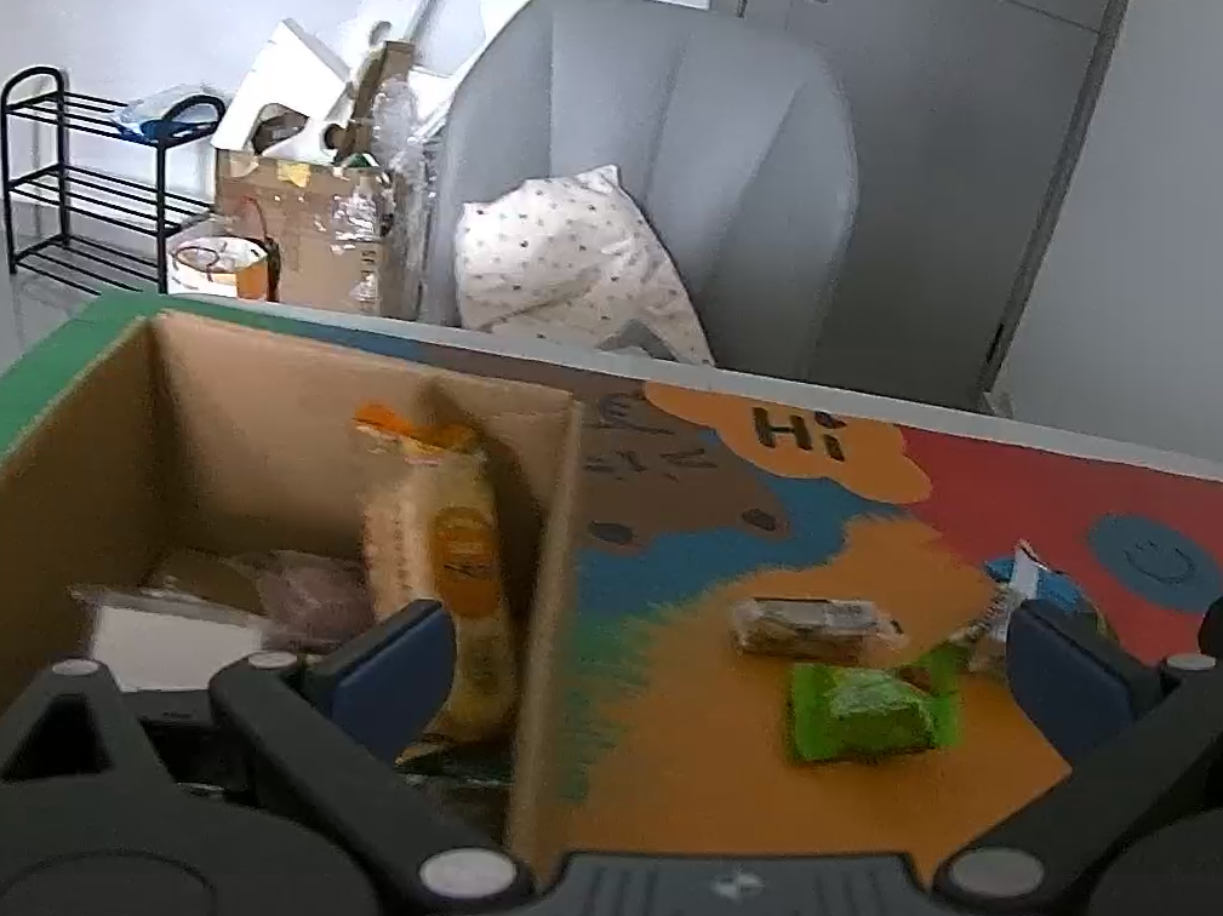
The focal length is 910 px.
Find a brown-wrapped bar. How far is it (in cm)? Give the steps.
Position in the image: (809, 627)
Endpoints: (730, 627), (906, 635)
Span in pixels = √((906 - 730)² + (635 - 627)²) = 176 px
Physical span ≈ 7.0 cm
Distance from the camera = focal length × physical span / span in pixels = 910 × 7.0 / 176 = 36.2 cm
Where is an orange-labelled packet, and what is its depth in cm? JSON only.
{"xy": [450, 554], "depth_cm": 24.0}
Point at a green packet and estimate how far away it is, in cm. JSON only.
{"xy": [863, 713], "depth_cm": 29.6}
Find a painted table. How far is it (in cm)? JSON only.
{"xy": [986, 482], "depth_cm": 50.4}
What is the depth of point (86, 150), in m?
1.793
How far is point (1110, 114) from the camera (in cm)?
177.1
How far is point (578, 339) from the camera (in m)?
0.950
